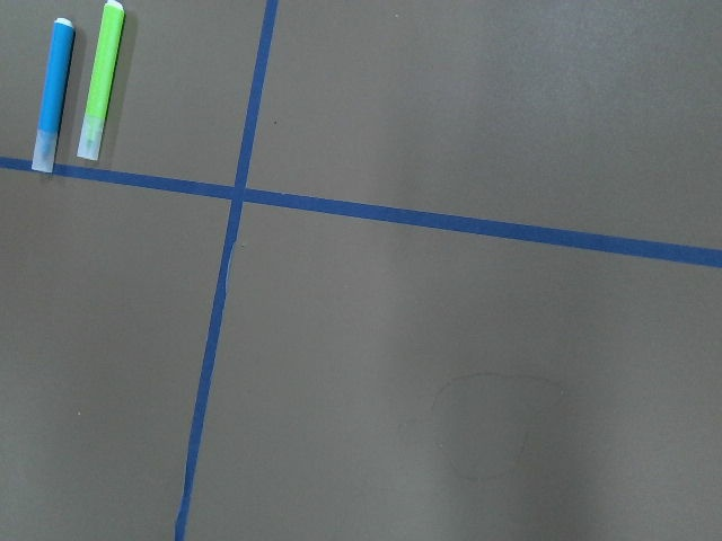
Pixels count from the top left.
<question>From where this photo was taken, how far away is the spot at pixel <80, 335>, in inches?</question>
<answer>~17.3 in.</answer>
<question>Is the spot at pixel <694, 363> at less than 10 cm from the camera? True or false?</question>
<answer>False.</answer>
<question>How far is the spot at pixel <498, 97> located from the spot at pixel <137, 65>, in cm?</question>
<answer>~29.8 cm.</answer>
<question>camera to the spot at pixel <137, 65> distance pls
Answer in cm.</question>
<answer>~43.5 cm.</answer>
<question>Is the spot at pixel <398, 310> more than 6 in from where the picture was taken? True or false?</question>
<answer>True.</answer>
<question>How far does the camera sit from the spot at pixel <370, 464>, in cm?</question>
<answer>~35.8 cm.</answer>
